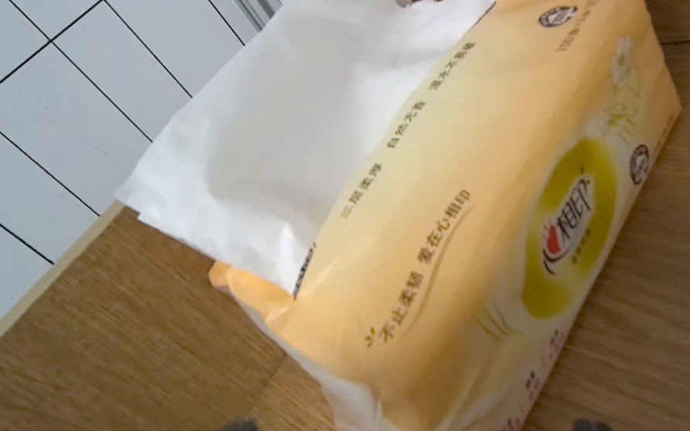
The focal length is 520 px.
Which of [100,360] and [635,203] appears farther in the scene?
[100,360]

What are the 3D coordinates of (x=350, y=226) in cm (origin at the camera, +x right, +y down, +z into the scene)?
(0.2, 0.2, 13.6)

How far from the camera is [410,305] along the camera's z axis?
0.373 ft

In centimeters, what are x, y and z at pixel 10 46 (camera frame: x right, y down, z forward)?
(-29.8, -14.5, 50.4)

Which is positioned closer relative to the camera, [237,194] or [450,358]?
[450,358]

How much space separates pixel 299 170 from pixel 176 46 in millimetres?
487

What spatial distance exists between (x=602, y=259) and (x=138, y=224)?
13.6cm

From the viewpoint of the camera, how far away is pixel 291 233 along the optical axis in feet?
0.47

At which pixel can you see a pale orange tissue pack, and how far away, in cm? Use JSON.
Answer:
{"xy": [495, 214], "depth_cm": 11.5}

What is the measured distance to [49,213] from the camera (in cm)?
54.7

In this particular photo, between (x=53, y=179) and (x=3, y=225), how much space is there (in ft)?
0.18

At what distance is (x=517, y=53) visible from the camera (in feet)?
0.45

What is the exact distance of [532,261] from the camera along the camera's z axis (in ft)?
0.40

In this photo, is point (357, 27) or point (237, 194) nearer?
point (237, 194)

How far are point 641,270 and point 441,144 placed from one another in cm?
6.3

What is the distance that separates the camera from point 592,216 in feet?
0.43

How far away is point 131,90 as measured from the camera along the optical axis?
0.57m

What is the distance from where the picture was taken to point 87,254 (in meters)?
0.16
